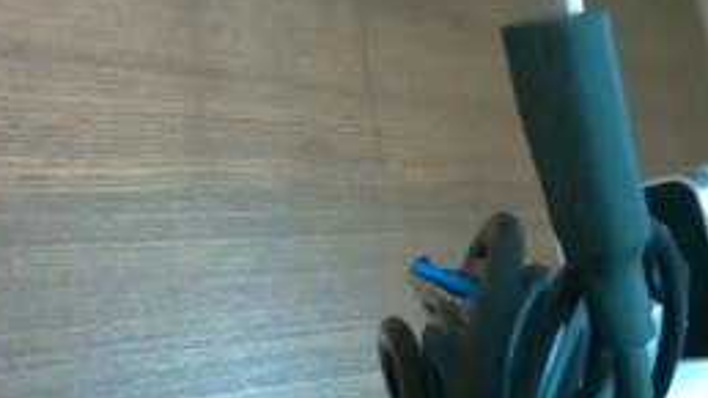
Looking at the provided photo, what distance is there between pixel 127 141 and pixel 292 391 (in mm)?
124

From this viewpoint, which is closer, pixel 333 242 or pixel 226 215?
pixel 226 215

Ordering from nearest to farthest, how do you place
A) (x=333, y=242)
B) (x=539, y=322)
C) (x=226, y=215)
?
(x=539, y=322) → (x=226, y=215) → (x=333, y=242)

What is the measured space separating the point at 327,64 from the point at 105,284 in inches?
6.69

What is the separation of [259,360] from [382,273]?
0.294ft

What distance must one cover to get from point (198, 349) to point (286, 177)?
0.311ft

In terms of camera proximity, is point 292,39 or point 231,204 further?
point 292,39

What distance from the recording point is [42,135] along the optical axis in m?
0.342

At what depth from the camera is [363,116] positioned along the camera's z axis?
0.464m

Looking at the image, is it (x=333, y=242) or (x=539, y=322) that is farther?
(x=333, y=242)

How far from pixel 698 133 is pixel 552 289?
69.3 cm

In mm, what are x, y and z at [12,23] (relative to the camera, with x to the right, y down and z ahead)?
(-125, -64, 347)

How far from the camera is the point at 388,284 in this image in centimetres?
44.1

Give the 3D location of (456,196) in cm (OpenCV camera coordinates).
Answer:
(5.8, -0.1, 49.8)

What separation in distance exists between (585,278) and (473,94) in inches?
16.94

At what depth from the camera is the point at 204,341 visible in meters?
0.362

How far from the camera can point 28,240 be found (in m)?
0.328

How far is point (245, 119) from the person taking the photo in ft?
1.342

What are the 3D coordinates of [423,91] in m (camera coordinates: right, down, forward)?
(0.040, -0.059, 0.503)

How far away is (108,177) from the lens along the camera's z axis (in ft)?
1.166

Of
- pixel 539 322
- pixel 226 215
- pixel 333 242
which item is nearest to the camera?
pixel 539 322

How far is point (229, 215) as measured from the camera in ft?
1.274

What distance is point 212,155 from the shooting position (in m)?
0.392
